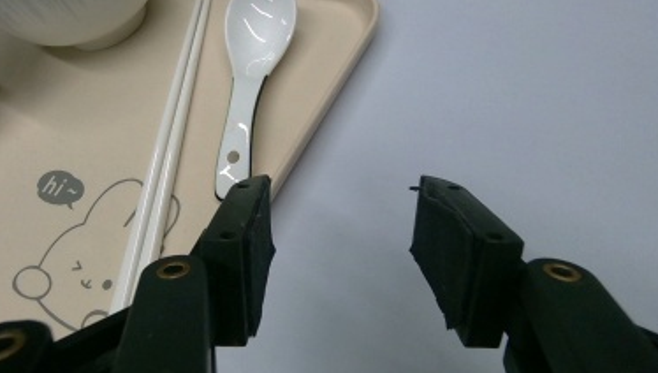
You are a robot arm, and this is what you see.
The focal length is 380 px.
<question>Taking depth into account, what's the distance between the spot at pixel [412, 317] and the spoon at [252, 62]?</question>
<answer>15.0 centimetres.</answer>
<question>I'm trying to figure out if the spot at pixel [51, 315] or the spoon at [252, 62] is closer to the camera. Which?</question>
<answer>The spot at pixel [51, 315].</answer>
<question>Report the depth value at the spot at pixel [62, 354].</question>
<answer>5.9 centimetres.</answer>
